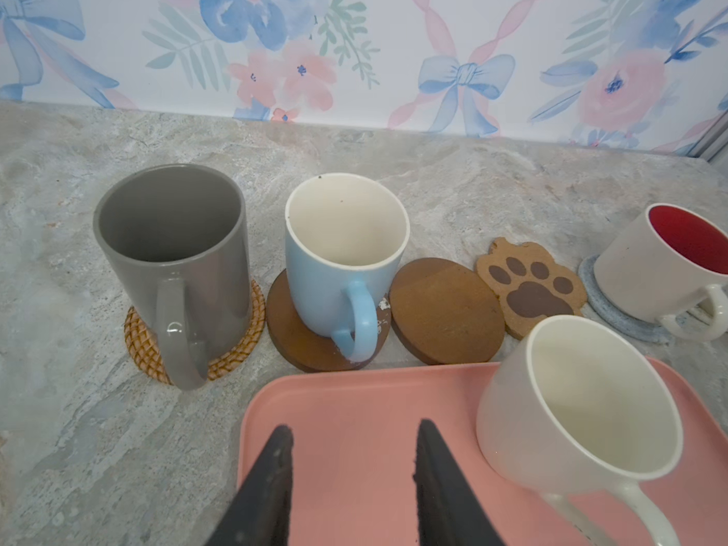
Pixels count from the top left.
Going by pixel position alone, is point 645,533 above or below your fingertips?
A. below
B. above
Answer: A
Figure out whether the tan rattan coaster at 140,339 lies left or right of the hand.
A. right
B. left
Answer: B
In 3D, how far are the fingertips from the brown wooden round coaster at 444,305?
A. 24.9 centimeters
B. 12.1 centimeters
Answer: A
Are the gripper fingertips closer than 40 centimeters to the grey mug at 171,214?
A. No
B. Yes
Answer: B
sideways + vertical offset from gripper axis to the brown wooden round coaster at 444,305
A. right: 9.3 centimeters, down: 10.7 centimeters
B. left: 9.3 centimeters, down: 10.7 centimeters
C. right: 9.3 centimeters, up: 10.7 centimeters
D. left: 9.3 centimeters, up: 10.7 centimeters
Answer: A
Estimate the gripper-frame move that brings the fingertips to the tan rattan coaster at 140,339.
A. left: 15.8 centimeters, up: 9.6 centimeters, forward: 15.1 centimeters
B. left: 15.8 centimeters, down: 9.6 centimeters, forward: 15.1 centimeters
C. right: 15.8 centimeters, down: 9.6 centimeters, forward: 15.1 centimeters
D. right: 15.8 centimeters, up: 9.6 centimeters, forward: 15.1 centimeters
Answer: B
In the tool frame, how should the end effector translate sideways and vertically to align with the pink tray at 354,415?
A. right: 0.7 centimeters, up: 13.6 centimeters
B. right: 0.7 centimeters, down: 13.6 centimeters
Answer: B
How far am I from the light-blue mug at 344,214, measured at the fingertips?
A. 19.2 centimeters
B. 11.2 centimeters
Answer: A
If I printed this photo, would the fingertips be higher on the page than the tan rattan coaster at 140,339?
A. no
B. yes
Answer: A
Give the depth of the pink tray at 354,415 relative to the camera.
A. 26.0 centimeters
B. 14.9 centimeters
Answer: A
